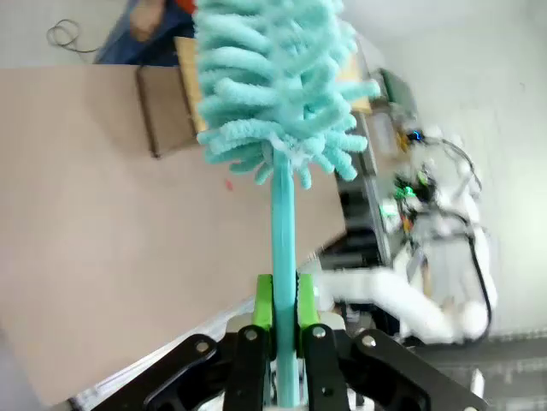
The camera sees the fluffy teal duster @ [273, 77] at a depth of 0.11 metres.
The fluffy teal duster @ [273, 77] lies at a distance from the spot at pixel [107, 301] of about 0.55 metres.
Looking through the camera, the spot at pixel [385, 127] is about 2.42 metres away.
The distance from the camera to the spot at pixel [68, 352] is 0.42 metres.
